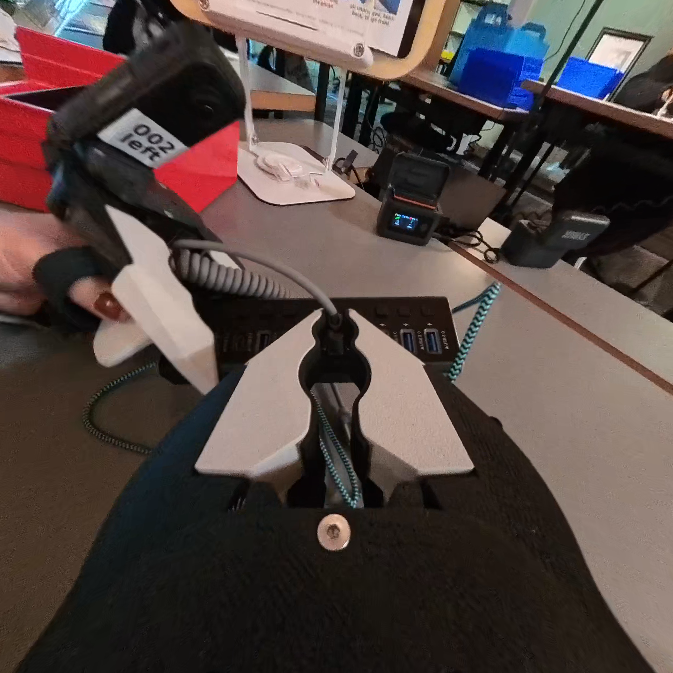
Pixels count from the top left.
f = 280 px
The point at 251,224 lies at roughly 34.7cm from the camera.
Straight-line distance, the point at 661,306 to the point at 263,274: 294.7cm.
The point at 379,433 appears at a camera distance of 7.2cm.
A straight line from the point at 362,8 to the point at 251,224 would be 27.0cm long.
